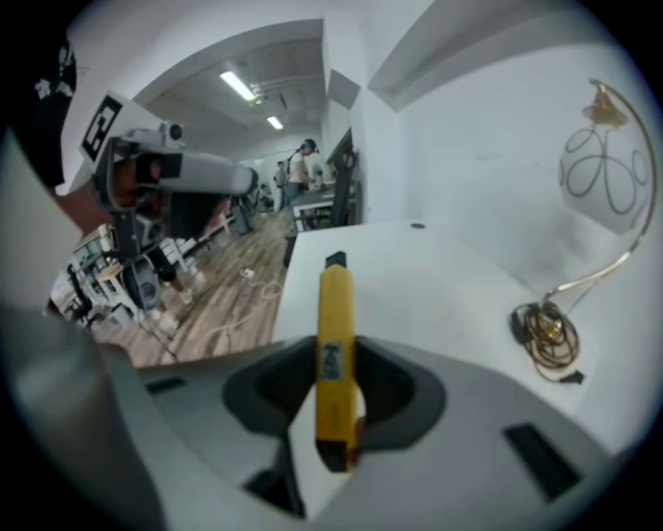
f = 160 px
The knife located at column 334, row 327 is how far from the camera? ~4.2 inches
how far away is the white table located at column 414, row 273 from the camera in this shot ~14.6 inches
